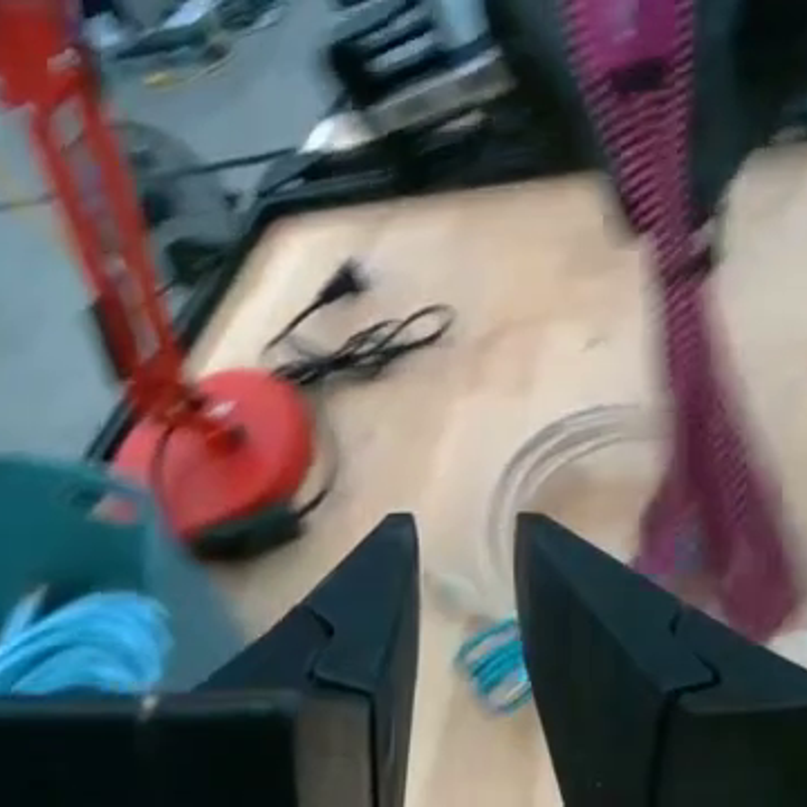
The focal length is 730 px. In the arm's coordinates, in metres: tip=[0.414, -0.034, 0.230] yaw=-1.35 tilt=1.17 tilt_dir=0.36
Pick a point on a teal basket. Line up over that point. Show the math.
Teal basket: pixel (1, 534)
Going straight down, the gripper lands: below the image
Error right in the image ≈ -0.310 m
Error up in the image ≈ 0.186 m
Image right, in the arm's axes = (cos(yaw), sin(yaw)) = (cos(-1.35), sin(-1.35)) = (0.219, -0.976)
Image up, in the arm's axes = (-sin(yaw), cos(yaw)) = (0.976, 0.219)
Move = error right · image right + error up · image up = -0.310 · (0.219, -0.976) + 0.186 · (0.976, 0.219) = (0.114, 0.343) m
New position = tip + move = (0.414, -0.034) + (0.114, 0.343) = (0.528, 0.309) m
Distance to move = √(0.114² + 0.343²) = 0.361 m
Lined up before the move (within 0.02 m)? 0.361 ≥ 0.02, so no
